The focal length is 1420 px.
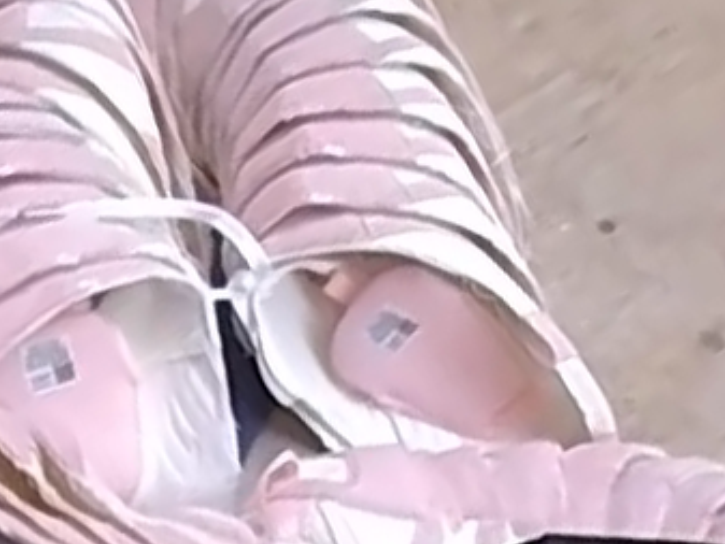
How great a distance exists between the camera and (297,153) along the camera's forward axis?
0.742m

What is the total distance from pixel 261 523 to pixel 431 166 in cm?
20.6

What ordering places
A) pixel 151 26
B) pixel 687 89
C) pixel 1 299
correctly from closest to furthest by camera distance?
pixel 1 299 → pixel 151 26 → pixel 687 89

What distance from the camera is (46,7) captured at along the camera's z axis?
812 millimetres

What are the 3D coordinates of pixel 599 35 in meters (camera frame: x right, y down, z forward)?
(0.163, -0.163, 0.976)

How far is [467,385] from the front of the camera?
775 millimetres

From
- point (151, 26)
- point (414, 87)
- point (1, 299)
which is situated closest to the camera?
point (1, 299)

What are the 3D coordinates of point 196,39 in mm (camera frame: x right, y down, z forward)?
(-97, -135, 824)

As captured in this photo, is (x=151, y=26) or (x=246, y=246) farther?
(x=151, y=26)

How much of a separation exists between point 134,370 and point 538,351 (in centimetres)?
20.9

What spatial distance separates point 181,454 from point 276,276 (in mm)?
103

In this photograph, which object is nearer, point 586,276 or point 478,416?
point 478,416

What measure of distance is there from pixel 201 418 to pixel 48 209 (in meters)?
0.133

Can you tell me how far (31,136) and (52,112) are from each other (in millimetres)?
22

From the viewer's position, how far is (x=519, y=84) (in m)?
0.952

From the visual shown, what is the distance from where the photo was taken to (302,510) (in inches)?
26.01

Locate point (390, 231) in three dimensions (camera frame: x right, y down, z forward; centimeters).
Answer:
(1.4, -2.1, 71.8)

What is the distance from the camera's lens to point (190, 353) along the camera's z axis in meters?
0.740

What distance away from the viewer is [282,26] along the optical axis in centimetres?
79.2

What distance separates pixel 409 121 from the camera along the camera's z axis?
0.754 meters

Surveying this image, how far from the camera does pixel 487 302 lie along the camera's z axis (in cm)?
73.2

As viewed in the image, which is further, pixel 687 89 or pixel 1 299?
pixel 687 89

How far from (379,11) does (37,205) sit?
222 mm
